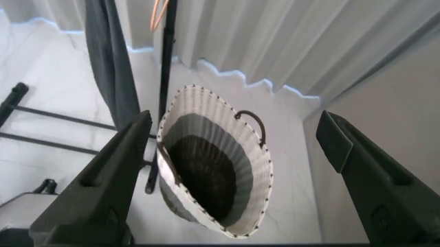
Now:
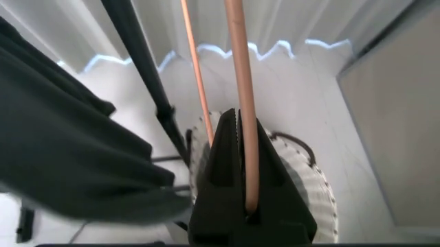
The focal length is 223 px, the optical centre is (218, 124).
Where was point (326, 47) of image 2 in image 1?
[300, 96]
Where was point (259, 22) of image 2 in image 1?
[252, 55]
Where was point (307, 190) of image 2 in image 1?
[254, 175]
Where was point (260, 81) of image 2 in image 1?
[241, 103]
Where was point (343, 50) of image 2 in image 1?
[313, 102]
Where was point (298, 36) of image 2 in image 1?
[279, 79]
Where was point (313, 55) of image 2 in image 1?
[288, 99]
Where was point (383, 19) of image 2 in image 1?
[345, 85]
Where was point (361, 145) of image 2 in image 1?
[311, 178]
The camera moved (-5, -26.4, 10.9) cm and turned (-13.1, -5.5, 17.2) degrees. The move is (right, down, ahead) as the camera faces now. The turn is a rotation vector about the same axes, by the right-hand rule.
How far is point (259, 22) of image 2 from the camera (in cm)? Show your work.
Match in image 1: (252, 55)
Lens distortion: small
Without the rotation = (252, 55) rotated by (13.1, 5.5, -17.2) degrees = (246, -19)
Disparity in y = -19 - 22 = -41 px
Pixels from centre = -19 - 124 = -143 px
Depth = (focal length * move down - pixels from centre * move ahead) / disparity = (223 * (-26.4) - (-143) * 10.9) / (-41) = (-5887.2 - (-1558.7)) / (-41) = -4328.5 / (-41) = 105.6 cm
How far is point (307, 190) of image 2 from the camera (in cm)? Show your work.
Match in image 1: (254, 175)
Lens distortion: small
Without the rotation = (254, 175) rotated by (13.1, 5.5, -17.2) degrees = (281, 108)
Disparity in y = 108 - 190 = -82 px
Pixels from centre = 108 - 124 = -16 px
Depth = (focal length * move down - pixels from centre * move ahead) / disparity = (223 * (-26.4) - (-16) * 10.9) / (-82) = (-5887.2 - (-174.4)) / (-82) = -5712.8 / (-82) = 69.7 cm
